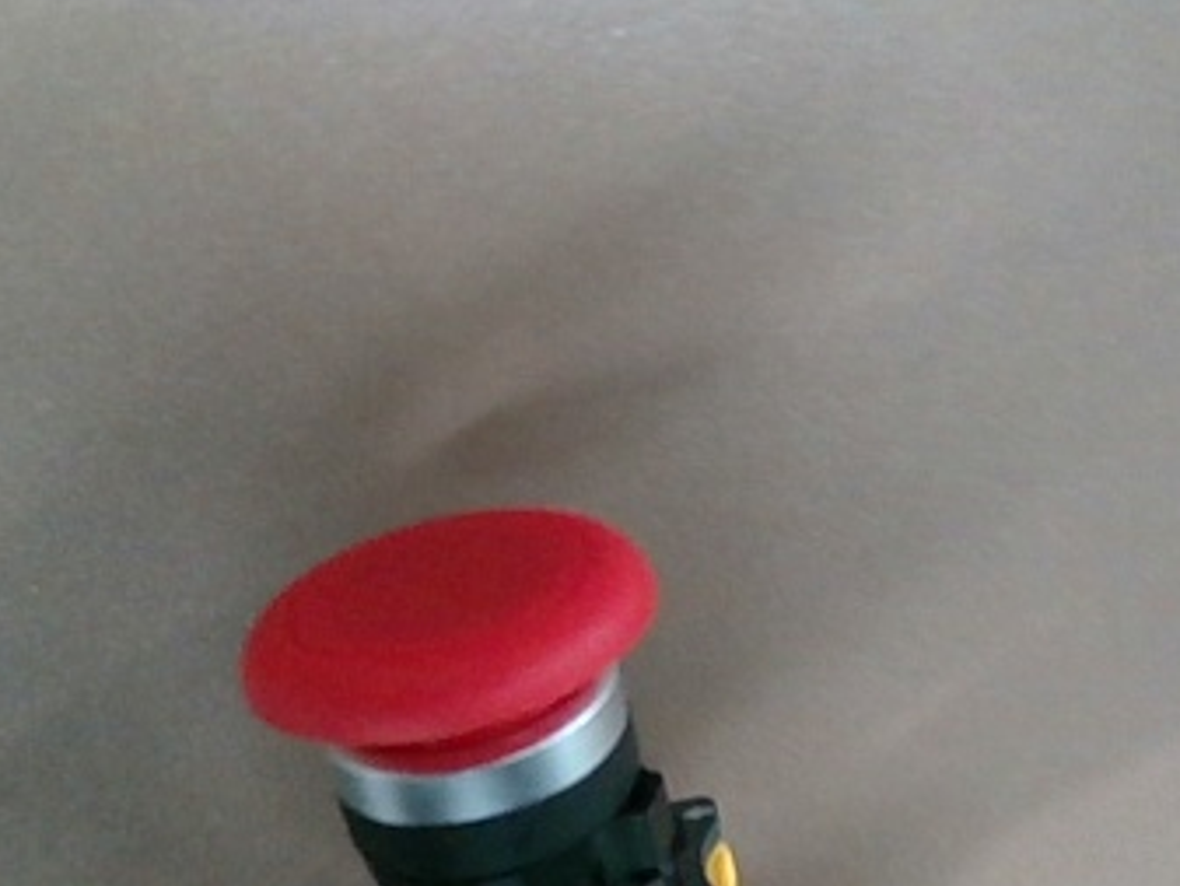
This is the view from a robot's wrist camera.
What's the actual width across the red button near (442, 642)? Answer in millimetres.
Roughly 41 mm
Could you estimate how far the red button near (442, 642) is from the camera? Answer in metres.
Roughly 0.124 m
